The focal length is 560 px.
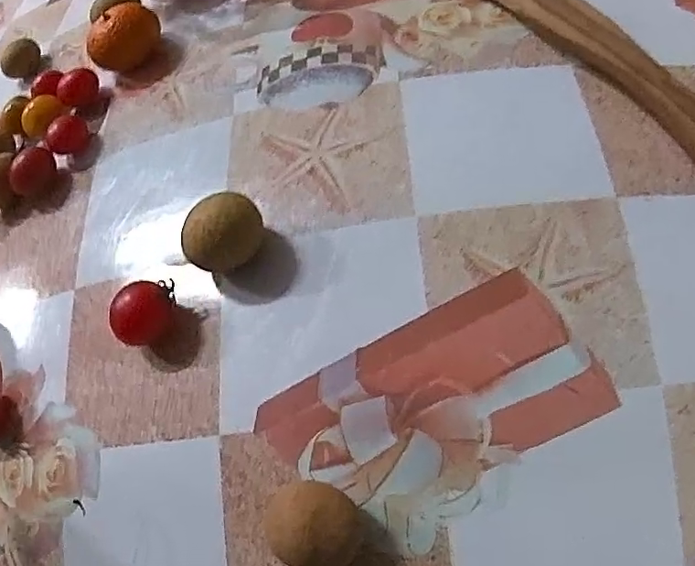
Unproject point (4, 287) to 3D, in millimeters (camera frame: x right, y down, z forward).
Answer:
(-150, -7, 215)

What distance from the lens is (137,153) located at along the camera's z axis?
223mm

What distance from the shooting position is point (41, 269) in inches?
8.35

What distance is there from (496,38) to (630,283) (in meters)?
0.115

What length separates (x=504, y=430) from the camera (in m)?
0.145

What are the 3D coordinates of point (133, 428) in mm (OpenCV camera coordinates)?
(-71, 44, 171)

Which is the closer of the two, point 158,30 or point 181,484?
point 181,484

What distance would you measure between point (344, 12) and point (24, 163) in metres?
0.151

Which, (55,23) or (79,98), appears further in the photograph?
(55,23)

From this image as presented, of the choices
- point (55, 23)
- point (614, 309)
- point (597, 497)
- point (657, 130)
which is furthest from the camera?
point (55, 23)

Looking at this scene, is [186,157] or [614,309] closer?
[614,309]

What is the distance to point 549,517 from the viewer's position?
0.133 metres

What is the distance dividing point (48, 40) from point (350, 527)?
0.335m

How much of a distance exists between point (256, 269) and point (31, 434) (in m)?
0.105

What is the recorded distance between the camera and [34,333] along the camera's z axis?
20.0 cm

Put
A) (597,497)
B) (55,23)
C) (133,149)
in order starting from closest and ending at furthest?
1. (597,497)
2. (133,149)
3. (55,23)

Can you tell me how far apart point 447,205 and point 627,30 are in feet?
0.386

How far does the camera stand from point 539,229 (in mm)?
168

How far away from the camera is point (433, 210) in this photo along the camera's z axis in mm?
179

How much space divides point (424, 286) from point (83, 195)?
0.152 meters

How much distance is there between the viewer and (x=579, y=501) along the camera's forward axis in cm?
13.2

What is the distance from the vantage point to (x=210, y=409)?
0.549 ft

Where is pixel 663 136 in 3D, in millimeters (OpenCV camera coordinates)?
(108, -58, 173)
